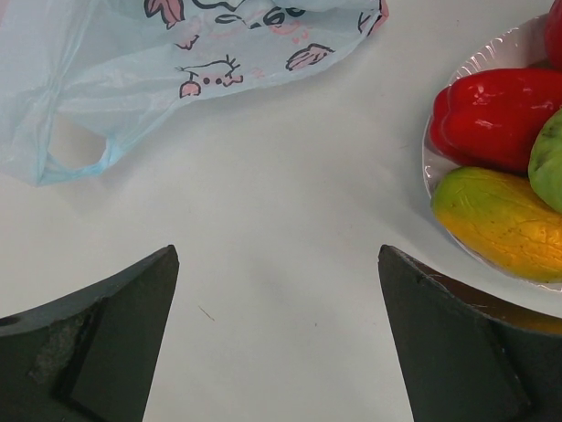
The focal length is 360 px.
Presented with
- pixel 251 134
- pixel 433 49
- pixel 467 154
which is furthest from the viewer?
pixel 251 134

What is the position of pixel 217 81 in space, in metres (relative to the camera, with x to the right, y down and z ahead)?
(-0.062, -0.126, 0.347)

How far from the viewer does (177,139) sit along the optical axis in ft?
1.36

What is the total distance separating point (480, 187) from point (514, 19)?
0.590 ft

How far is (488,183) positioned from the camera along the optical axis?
233 millimetres

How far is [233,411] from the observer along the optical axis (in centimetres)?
37.1

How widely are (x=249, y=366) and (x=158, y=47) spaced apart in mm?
340

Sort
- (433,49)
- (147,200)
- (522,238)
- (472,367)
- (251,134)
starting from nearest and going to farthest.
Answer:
(472,367) → (522,238) → (433,49) → (251,134) → (147,200)

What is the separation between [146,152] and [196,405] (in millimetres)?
295

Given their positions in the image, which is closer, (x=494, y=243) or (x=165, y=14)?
(x=494, y=243)

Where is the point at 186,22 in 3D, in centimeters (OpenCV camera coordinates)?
(-10.1, -20.2, 38.0)

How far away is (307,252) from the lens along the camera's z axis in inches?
13.98

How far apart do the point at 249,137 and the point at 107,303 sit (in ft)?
1.02

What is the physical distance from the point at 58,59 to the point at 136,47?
128mm

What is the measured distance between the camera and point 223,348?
0.38 meters

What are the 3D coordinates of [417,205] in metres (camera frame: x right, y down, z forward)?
(0.123, -0.005, 0.322)

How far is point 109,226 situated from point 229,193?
173 millimetres

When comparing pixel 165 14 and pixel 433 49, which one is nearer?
pixel 433 49

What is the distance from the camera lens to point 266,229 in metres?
0.37

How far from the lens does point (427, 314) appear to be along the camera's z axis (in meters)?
0.10

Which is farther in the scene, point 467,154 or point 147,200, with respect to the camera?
point 147,200

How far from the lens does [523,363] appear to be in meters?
0.06

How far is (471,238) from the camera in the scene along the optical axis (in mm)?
242
